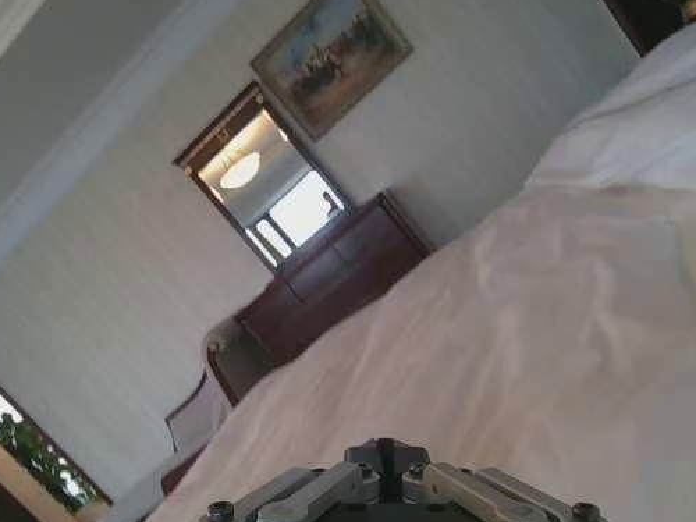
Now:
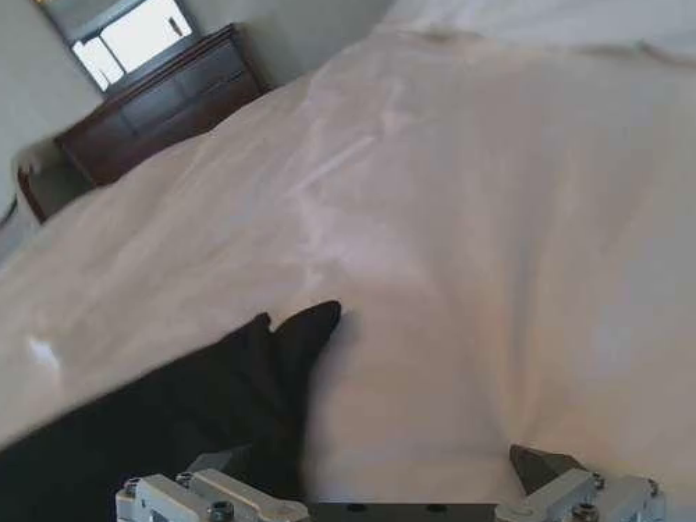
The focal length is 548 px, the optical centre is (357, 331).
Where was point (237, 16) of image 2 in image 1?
[383, 183]
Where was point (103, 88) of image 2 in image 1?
[275, 265]
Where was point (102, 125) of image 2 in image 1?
[273, 299]
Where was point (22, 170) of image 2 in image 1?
[210, 348]
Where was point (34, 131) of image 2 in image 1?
[218, 311]
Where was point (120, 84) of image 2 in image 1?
[289, 259]
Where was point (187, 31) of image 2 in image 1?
[341, 204]
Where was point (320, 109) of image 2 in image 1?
[502, 298]
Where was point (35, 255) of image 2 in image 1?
[222, 452]
